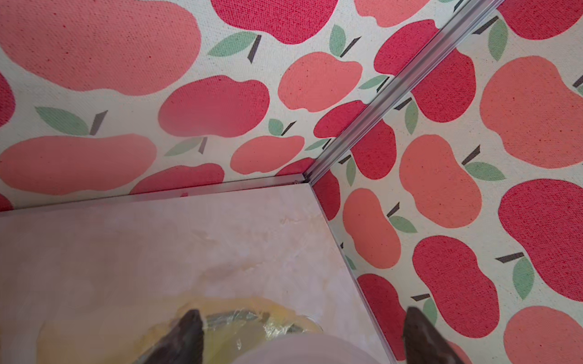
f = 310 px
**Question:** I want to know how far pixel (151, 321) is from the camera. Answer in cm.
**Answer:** 46.6cm

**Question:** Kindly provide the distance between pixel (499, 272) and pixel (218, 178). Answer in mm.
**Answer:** 570mm

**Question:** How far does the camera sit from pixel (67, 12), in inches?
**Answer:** 11.0in

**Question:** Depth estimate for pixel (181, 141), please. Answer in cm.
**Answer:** 50.7cm

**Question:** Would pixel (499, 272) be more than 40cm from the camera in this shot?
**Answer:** yep

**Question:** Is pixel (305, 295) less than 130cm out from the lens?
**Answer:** yep

